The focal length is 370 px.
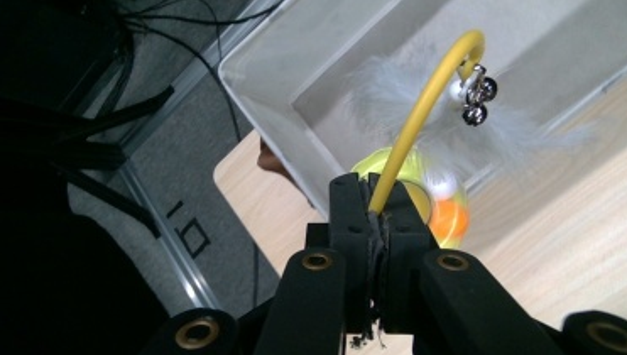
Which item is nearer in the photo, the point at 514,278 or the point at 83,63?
the point at 514,278

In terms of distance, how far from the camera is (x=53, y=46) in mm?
1342

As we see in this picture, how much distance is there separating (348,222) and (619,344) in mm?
56

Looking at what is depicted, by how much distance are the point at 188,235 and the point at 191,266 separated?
0.381ft

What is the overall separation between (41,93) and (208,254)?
0.88 metres

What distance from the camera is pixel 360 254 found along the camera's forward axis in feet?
0.28

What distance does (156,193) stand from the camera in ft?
4.84

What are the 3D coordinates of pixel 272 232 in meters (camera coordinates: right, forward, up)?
(-0.065, 0.600, -0.090)

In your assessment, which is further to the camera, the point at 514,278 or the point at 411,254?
the point at 514,278

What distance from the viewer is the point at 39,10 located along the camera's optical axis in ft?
4.05

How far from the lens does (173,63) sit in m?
1.46

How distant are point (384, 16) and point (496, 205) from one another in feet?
1.02

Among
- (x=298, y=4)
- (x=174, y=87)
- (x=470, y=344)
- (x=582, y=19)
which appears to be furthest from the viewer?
(x=174, y=87)

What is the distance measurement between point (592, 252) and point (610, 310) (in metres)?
0.07

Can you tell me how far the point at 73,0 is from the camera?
4.639ft

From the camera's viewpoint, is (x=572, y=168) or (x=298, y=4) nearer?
(x=298, y=4)

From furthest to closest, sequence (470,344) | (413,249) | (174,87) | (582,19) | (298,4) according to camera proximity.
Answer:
1. (174,87)
2. (582,19)
3. (298,4)
4. (413,249)
5. (470,344)

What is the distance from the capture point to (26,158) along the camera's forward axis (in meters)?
1.19

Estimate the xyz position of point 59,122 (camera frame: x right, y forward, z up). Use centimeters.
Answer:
(-88.3, 132.2, 19.1)

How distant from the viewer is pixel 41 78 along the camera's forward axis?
4.575ft

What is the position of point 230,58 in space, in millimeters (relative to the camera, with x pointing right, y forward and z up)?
(-90, 412, 131)

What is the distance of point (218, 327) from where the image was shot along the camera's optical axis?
59mm

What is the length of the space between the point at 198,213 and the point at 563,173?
47.97 inches
